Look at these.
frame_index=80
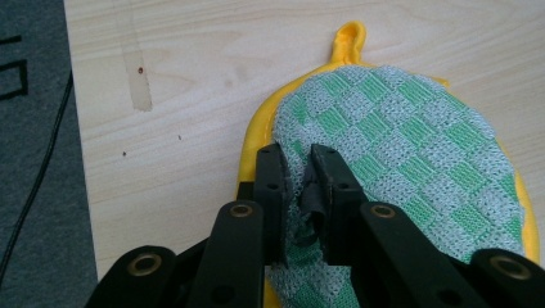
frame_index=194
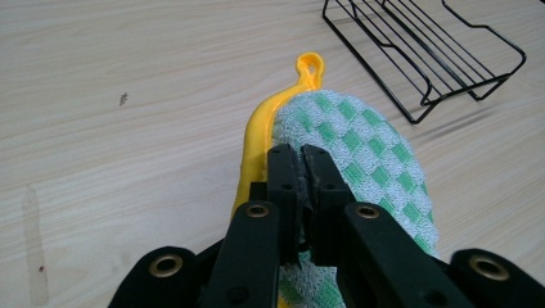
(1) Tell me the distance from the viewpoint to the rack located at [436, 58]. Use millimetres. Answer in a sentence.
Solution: That's 360 mm.
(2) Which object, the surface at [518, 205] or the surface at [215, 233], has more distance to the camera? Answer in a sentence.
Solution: It's the surface at [518, 205].
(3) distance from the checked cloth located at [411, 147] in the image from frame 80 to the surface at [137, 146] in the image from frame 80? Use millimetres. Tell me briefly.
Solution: approx 121 mm
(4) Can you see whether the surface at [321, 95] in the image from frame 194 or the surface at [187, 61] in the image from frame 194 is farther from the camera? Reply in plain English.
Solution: The surface at [187, 61] in the image from frame 194, I'd say.
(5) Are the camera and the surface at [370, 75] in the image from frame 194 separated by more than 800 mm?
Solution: nope
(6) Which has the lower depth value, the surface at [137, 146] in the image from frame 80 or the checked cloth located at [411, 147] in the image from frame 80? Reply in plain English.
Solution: The checked cloth located at [411, 147] in the image from frame 80, it seems.
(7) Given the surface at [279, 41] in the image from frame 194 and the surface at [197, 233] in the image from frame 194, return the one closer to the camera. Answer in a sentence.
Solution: The surface at [197, 233] in the image from frame 194 sits closer.
